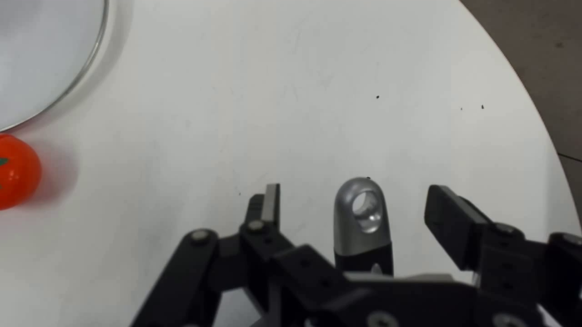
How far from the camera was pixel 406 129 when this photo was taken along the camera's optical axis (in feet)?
1.11

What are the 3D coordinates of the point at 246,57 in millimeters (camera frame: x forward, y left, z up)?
(330, 43, 104)

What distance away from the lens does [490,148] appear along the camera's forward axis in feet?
1.13

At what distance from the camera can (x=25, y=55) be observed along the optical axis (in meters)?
0.31

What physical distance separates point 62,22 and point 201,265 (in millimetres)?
327

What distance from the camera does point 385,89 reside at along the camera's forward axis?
340mm

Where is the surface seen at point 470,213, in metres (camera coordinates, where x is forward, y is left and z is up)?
(0.135, -0.073, -0.020)

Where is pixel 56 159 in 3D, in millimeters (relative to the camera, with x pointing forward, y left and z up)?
(298, 208, 3)

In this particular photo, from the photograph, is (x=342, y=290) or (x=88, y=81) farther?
(x=88, y=81)

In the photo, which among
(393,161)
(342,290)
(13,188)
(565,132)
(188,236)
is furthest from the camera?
(565,132)

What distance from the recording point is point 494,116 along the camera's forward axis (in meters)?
0.35

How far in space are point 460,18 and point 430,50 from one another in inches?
2.03

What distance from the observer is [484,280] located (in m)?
0.09

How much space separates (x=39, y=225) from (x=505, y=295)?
339 millimetres

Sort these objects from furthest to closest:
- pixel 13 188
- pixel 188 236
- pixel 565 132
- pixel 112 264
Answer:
pixel 565 132 > pixel 112 264 > pixel 13 188 > pixel 188 236

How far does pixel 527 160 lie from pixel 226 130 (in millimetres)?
309

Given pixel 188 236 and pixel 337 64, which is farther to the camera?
pixel 337 64

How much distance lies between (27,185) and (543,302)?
0.33m

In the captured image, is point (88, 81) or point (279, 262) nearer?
point (279, 262)

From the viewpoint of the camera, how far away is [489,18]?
4.099 ft

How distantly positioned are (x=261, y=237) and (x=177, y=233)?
209 millimetres

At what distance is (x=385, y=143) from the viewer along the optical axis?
0.33 meters

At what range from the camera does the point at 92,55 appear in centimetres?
30.5
